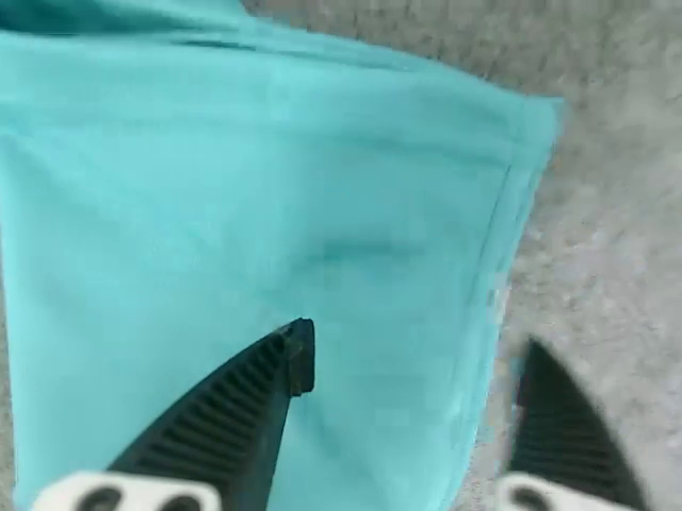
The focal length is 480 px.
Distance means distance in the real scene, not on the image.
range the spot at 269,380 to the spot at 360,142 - 76 mm
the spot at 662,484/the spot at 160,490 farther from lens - the spot at 662,484
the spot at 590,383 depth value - 187 mm
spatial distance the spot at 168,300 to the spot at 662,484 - 214 mm
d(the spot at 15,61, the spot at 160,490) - 119 mm
